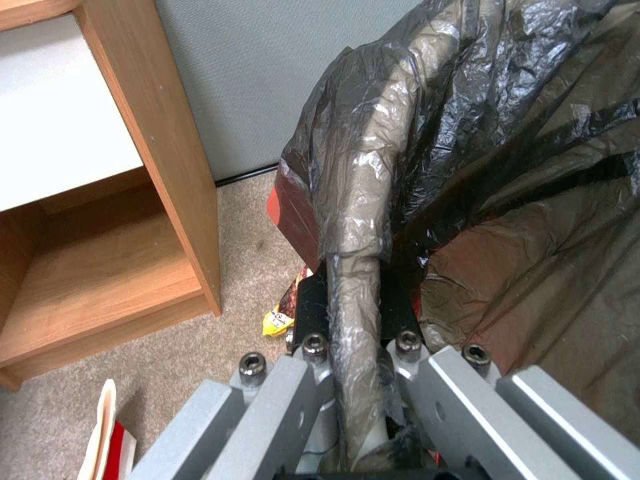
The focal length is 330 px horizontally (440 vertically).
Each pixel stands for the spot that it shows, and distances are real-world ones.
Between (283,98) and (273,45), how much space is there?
0.092 m

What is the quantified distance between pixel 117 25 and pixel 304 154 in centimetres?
38.2

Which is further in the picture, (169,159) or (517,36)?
(169,159)

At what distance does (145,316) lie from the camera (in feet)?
1.922

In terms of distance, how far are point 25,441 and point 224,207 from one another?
470mm

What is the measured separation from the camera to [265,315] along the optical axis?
1.984 feet

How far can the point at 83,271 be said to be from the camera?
0.630 meters

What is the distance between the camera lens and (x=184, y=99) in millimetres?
671

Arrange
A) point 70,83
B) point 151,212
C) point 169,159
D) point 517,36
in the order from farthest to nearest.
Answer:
1. point 151,212
2. point 169,159
3. point 70,83
4. point 517,36

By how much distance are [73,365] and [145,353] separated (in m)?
0.138

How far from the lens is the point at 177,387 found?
54.5cm

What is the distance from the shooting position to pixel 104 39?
0.356 meters

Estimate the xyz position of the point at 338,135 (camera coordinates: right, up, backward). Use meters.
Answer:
(0.008, 0.032, -0.130)

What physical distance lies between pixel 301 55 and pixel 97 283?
53.3 cm

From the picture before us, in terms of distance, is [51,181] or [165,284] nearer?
[51,181]

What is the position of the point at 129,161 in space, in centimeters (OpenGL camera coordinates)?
(-24.4, 7.8, -41.7)

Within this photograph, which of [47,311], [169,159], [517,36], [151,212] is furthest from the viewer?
[151,212]

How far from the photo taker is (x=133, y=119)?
0.394 meters

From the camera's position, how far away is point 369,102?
4.93 inches

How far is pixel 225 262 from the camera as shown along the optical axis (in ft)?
2.256

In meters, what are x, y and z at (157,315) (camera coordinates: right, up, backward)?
(-0.295, -0.100, -0.594)

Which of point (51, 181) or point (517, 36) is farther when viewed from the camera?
point (51, 181)

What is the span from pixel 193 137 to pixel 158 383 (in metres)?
0.372
